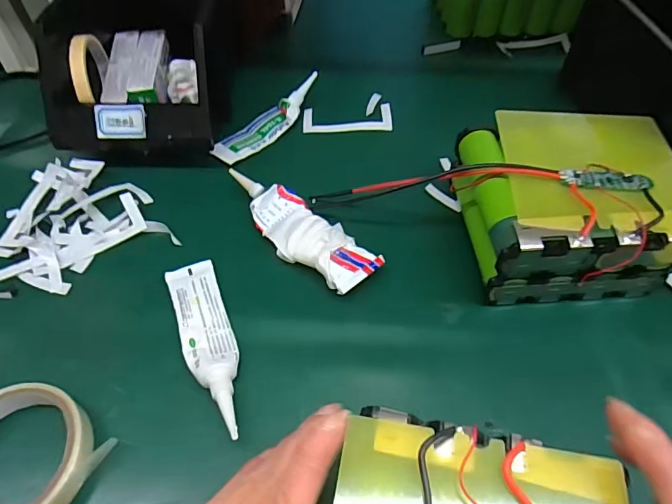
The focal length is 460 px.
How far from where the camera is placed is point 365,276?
370mm

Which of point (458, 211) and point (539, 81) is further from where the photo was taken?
point (539, 81)

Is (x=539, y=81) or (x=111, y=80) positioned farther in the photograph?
(x=539, y=81)

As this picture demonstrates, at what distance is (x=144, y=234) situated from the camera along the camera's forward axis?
0.41 m

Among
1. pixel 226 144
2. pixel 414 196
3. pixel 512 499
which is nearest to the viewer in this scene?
pixel 512 499

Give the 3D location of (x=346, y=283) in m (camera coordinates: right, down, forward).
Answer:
(0.008, 0.025, 0.363)

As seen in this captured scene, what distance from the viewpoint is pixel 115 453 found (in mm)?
306

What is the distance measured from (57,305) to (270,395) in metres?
0.20

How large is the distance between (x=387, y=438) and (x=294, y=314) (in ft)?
0.51

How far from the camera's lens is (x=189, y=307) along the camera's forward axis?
36.2 cm

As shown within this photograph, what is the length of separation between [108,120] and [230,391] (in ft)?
0.94

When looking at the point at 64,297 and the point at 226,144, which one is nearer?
the point at 64,297

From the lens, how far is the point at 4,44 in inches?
21.26

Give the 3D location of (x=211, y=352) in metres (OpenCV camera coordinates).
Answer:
(-0.090, 0.073, 0.336)

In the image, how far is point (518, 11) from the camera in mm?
580

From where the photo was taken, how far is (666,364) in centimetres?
34.0

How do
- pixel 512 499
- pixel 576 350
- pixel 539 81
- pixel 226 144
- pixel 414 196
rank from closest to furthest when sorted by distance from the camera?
pixel 512 499 < pixel 576 350 < pixel 414 196 < pixel 226 144 < pixel 539 81

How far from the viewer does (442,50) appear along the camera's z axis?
59.1 cm

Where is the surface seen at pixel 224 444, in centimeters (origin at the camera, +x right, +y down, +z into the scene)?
(-7.1, 12.3, 29.7)

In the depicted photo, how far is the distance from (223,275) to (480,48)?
1.455ft

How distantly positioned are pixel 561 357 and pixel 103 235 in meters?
0.39

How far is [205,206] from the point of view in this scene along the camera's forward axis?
0.45 m

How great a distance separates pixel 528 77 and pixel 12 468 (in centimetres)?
62.0
